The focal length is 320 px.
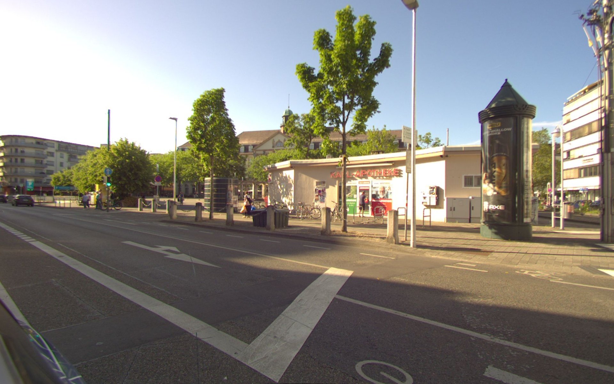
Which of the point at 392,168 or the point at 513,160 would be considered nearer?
the point at 513,160

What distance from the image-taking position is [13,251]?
306 inches

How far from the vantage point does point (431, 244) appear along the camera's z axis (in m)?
9.57

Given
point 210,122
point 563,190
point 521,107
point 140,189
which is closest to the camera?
point 521,107

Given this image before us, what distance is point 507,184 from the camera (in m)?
10.6

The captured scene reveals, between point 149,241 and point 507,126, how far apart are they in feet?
38.7

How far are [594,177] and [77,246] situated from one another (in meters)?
66.2

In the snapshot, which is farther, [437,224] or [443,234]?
[437,224]

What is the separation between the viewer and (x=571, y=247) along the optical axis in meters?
8.72

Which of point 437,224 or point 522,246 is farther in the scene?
point 437,224

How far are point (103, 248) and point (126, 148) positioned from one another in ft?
106

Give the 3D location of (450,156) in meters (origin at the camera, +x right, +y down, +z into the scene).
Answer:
(8.03, -1.84, 17.30)

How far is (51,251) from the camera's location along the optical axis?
7642 mm

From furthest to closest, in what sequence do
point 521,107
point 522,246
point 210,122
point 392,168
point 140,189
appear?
point 140,189, point 392,168, point 210,122, point 521,107, point 522,246

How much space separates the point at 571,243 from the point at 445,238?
3.38 meters

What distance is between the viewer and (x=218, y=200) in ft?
80.6

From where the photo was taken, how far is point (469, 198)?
654 inches

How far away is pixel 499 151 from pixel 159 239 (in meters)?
11.4

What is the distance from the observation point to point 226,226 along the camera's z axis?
14.6 metres

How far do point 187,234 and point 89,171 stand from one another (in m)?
37.0

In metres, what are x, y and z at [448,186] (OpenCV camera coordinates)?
(7.90, -0.22, 17.29)

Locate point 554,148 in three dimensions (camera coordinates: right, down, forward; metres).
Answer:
(11.81, -1.91, 14.93)

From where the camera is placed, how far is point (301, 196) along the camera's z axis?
80.3 ft
